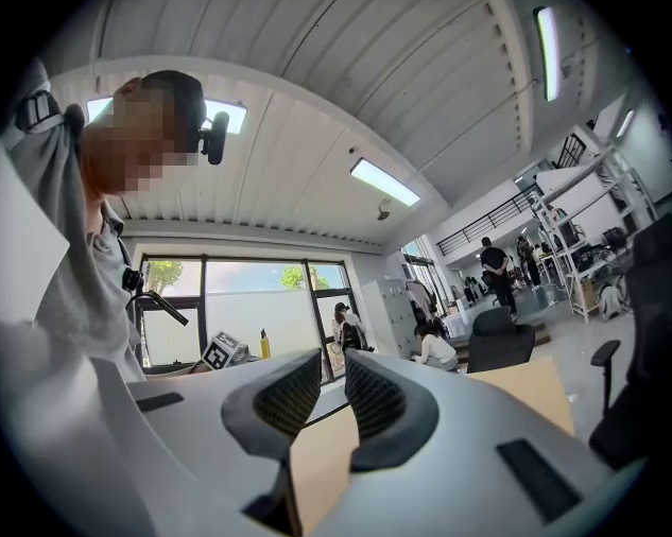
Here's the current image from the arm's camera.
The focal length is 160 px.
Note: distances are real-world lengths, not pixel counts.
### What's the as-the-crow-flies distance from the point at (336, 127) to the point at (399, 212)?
204cm.

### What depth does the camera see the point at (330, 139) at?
137cm.

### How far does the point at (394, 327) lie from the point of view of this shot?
258cm.

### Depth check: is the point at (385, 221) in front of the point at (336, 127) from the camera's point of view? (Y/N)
N.

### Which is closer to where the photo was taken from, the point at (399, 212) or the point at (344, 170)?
The point at (344, 170).

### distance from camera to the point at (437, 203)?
281cm.

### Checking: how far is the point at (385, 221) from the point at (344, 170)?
160cm.

